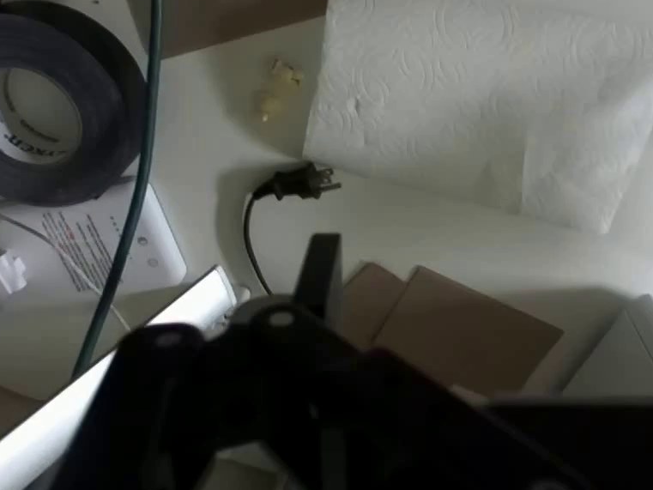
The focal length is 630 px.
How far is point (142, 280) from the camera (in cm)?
57.4
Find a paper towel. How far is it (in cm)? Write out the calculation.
Pixel: (489, 100)
Edges: (322, 61), (646, 137)
Span in the image = √((646 - 322)² + (137 - 61)²) = 333 px
Real span ≈ 27.2 cm
Depth = focal length · real span / span in the image = 630 · 27.2 / 333 = 51.5 cm
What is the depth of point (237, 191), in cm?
54.8
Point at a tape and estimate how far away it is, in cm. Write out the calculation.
Pixel: (58, 59)
Edges: (32, 1), (32, 203)
Span in the image = 203 - 1 = 202 px
Real span ≈ 15.6 cm
Depth = focal length · real span / span in the image = 630 · 15.6 / 202 = 48.7 cm
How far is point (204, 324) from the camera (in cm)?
42.7
